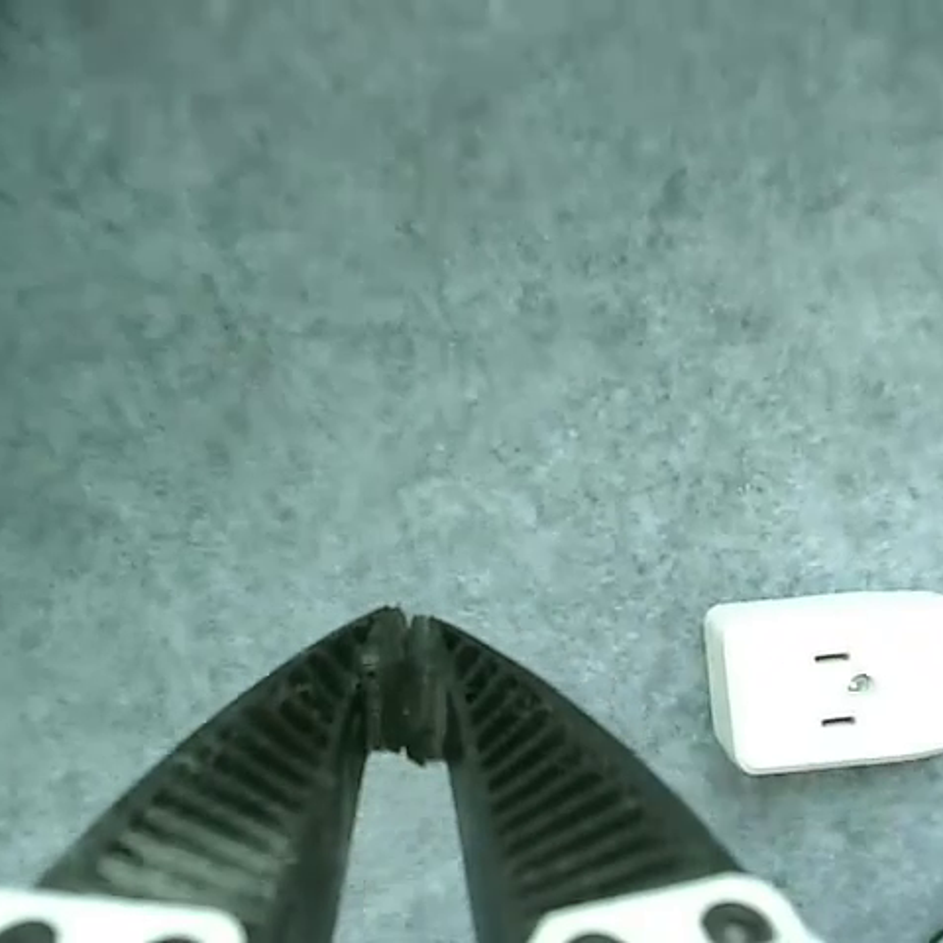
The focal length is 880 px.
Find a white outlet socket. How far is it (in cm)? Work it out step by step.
Pixel: (845, 680)
Endpoints: (858, 593), (873, 764)
Size in the image = √((873 − 858)² + (764 − 593)²) = 172 px
True size ≈ 3.2 cm
Depth = focal length × true size ÷ size in the image = 880 × 3.2 ÷ 172 = 16.4 cm
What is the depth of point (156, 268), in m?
0.192
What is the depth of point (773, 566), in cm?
18.8
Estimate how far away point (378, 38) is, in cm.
18.8
